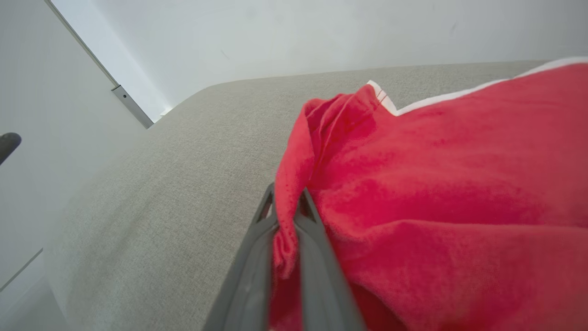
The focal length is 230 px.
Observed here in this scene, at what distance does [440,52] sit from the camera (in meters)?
0.405

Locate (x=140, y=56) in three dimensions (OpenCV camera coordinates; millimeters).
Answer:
(-619, -509, 888)

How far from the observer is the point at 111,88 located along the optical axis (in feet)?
2.830

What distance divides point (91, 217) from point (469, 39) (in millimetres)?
676

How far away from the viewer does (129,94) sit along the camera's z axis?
917 mm

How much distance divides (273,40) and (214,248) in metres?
0.547

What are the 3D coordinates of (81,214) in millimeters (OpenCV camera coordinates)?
(-344, 51, 354)

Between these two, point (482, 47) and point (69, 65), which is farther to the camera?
point (69, 65)

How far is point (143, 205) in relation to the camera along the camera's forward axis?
0.295 m

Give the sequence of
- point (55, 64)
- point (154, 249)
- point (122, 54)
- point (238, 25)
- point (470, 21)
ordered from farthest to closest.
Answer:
1. point (122, 54)
2. point (55, 64)
3. point (238, 25)
4. point (470, 21)
5. point (154, 249)

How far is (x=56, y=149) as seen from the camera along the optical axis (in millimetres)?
704

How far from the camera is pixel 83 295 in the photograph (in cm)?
22.8

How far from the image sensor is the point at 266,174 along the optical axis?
0.234 metres

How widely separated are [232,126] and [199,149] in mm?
60

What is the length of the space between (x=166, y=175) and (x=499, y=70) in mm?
428

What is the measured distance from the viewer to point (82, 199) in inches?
15.66

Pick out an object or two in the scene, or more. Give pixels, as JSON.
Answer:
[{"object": "garment", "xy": [437, 184]}]
